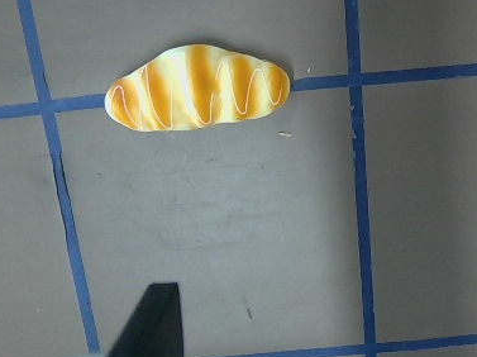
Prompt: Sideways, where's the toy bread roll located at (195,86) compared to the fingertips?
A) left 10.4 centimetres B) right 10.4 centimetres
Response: A

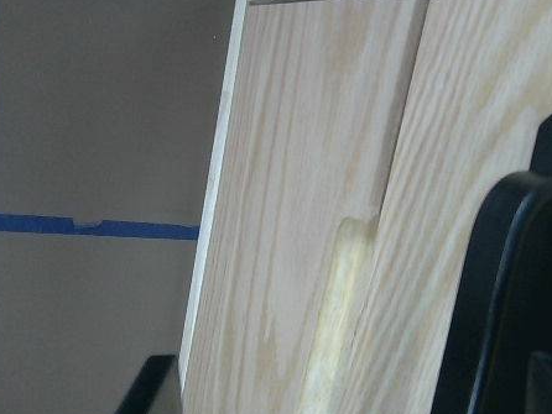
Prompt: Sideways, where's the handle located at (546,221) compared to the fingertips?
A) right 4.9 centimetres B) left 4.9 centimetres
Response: A

